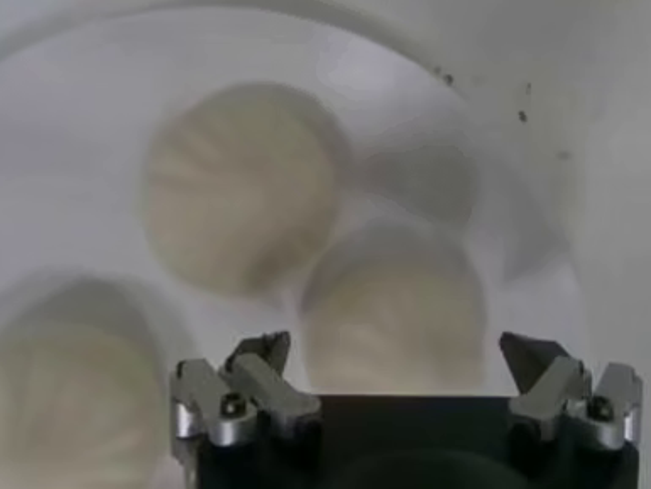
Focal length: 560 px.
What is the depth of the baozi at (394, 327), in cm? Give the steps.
True span ≈ 8.7 cm
Endpoints: (303, 327), (484, 327)
Span in pixels = 484 - 303 = 181 px
Depth = focal length × true span / span in pixels = 560 × 8.7 / 181 = 26.9 cm
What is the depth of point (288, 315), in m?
0.244
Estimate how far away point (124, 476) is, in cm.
22.0
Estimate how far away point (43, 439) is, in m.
0.213
